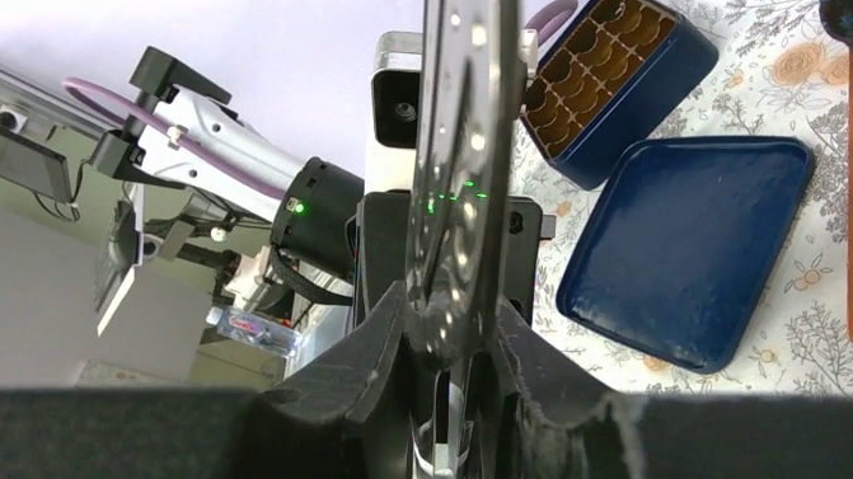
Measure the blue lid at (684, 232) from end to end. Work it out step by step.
Actual span ~ 19.0 cm
Endpoints: (635, 347), (726, 136)
Span in the image = sqrt((726 - 635)**2 + (347 - 136)**2) = 230 px
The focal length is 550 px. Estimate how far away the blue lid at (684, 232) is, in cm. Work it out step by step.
Depth = focal length * actual span / span in the image = 550 * 19.0 / 230 = 45.4 cm
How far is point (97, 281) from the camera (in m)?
0.993
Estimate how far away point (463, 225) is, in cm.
7.3
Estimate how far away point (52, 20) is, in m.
0.736
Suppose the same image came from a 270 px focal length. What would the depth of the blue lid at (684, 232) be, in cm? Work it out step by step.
Depth = focal length * actual span / span in the image = 270 * 19.0 / 230 = 22.3 cm
